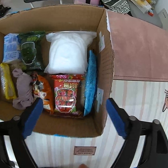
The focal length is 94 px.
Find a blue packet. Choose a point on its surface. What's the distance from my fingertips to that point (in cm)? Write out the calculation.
Where the fingertips would meet: pixel (74, 98), depth ≈ 12.9 cm
Blue packet: pixel (90, 81), depth ≈ 20.1 cm
Ahead = object depth − fingertip depth = 20.1 − 12.9 = 7.2 cm
Right of the fingertips ≈ 3.6 cm
Down from the fingertips ≈ -1.9 cm
Straight-line distance = √(ahead² + right² + down²) = √(7.2² + 3.6² + (-1.9)²) = 8.3 cm
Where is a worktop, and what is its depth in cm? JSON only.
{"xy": [143, 104], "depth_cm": 22.4}
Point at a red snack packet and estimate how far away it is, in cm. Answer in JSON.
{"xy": [66, 92], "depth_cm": 20.0}
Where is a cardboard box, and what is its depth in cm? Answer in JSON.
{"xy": [107, 49], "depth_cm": 15.7}
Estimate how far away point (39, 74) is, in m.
0.236
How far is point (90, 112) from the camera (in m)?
0.211
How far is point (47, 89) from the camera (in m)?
0.203
